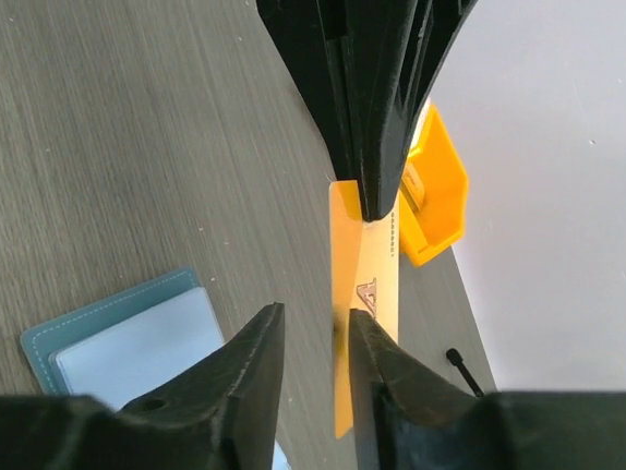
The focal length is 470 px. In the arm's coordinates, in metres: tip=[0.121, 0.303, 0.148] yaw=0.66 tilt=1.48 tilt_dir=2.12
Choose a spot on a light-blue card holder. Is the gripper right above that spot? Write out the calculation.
Light-blue card holder: at (115, 349)
Spot straight below the gripper: (83, 391)
Offset right in the image ≈ 0.003 m
Offset up in the image ≈ 0.018 m
Image right, in the arm's axes = (cos(yaw), sin(yaw)) = (cos(0.66), sin(0.66)) = (0.790, 0.613)
Image up, in the arm's axes = (-sin(yaw), cos(yaw)) = (-0.613, 0.790)
Move = offset right × image right + offset up × image up = 0.003 × (0.790, 0.613) + 0.018 × (-0.613, 0.790) = (-0.009, 0.016) m
Goal = tip + move = (0.121, 0.303) + (-0.009, 0.016) = (0.112, 0.319) m
Length of the move = √((-0.009)² + 0.016²) = 0.018 m
Lined up (within 0.02 m)? 0.018 < 0.02, so yes
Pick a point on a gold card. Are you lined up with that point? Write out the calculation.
Gold card: at (364, 242)
Spot straight below the gripper: (83, 391)
Offset right in the image ≈ 0.008 m
Offset up in the image ≈ 0.024 m
Image right, in the arm's axes = (cos(yaw), sin(yaw)) = (cos(0.66), sin(0.66)) = (0.790, 0.613)
Image up, in the arm's axes = (-sin(yaw), cos(yaw)) = (-0.613, 0.790)
Move = offset right × image right + offset up × image up = 0.008 × (0.790, 0.613) + 0.024 × (-0.613, 0.790) = (-0.008, 0.024) m
Goal = tip + move = (0.121, 0.303) + (-0.008, 0.024) = (0.113, 0.327) m
Length of the move = √((-0.008)² + 0.024²) = 0.025 m
Lined up (within 0.02 m)? 0.025 ≥ 0.02, so no
